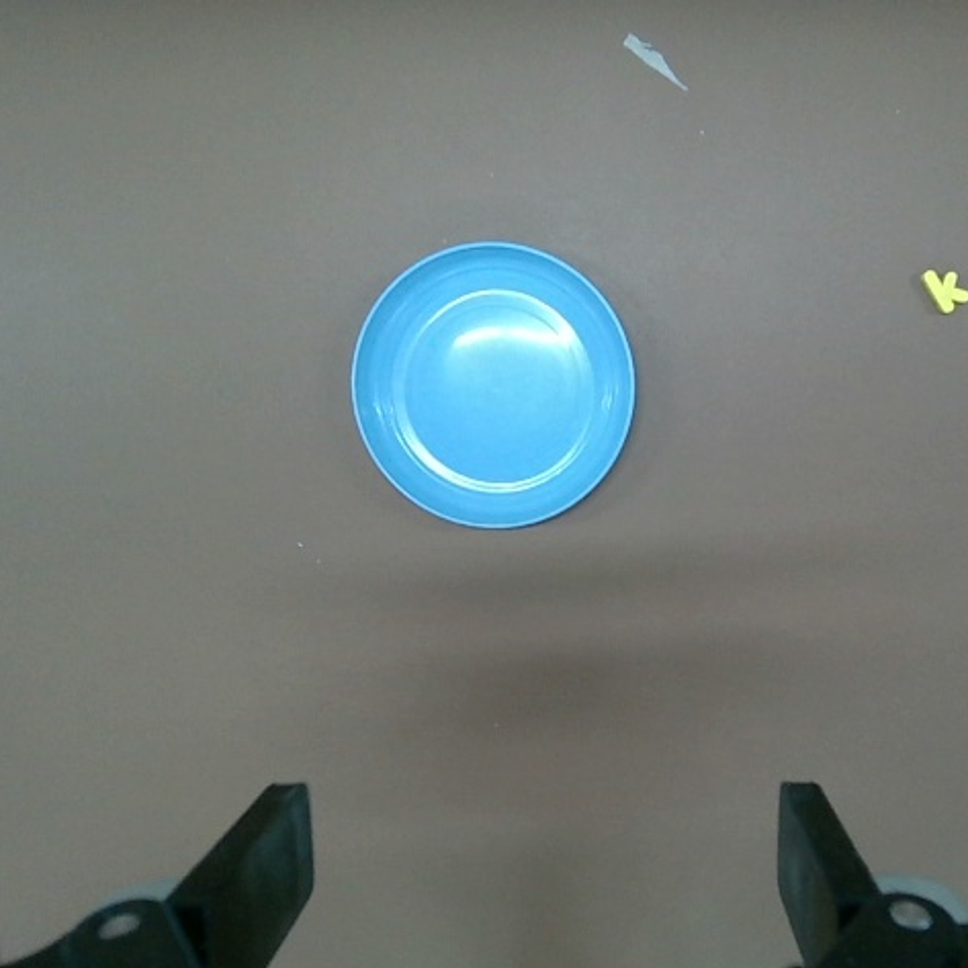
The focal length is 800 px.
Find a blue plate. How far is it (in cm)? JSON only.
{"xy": [494, 389], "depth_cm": 57.2}
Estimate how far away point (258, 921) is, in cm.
12.9
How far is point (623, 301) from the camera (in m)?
0.570
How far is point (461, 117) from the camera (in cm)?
55.3
